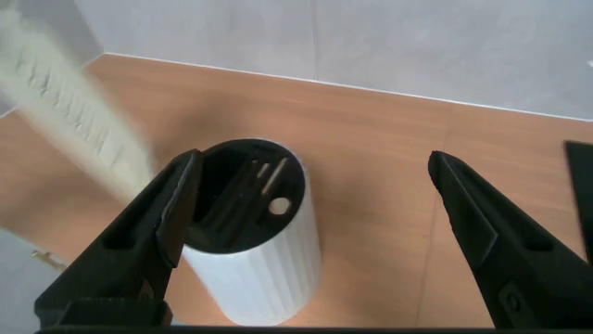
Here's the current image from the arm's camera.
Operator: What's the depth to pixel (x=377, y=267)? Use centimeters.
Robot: Depth: 40.2cm.
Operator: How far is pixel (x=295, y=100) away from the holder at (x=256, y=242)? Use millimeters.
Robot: Looks like 491mm.
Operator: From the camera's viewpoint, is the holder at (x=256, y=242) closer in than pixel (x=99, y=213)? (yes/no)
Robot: yes
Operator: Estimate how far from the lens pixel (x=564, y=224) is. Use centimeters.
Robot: About 41.1cm.
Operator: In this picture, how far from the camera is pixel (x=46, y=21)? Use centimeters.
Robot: Pixel (x=46, y=21) sits about 83.6cm away.
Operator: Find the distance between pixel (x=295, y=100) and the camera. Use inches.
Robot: 27.4in from the camera.
